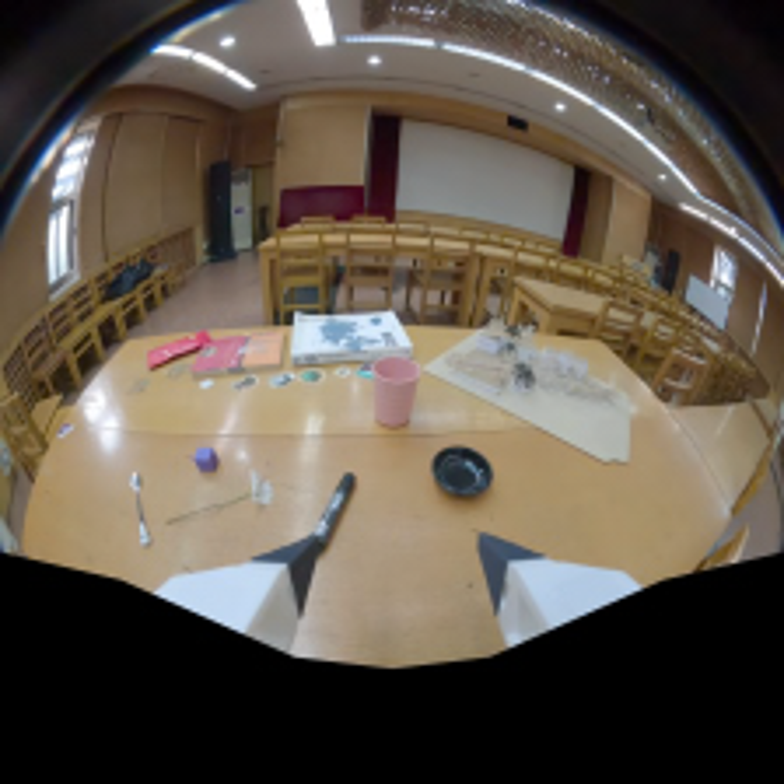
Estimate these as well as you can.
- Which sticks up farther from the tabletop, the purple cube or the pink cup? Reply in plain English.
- The pink cup is taller.
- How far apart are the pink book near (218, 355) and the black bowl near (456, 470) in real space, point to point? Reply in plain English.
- roughly 60.4 cm
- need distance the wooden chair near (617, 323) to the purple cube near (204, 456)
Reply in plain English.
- Approximately 189.4 cm.
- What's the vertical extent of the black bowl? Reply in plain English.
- I'd say 2.3 cm.
